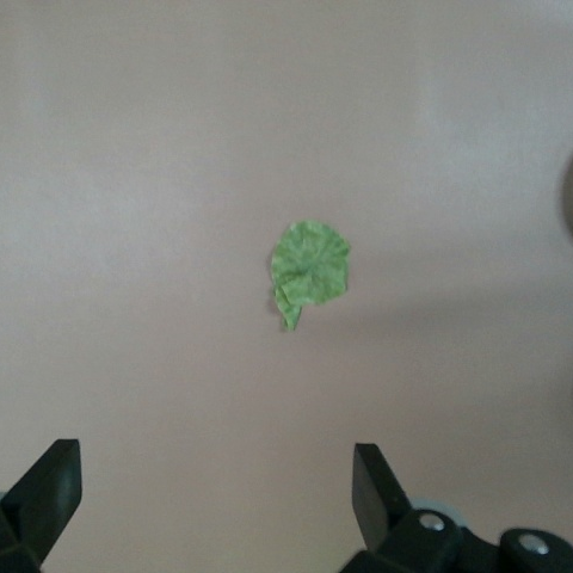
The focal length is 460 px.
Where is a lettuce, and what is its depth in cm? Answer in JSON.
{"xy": [309, 270], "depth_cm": 62.3}
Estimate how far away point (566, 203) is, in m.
0.619
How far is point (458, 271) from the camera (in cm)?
62.9
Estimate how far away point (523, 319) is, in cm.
63.5
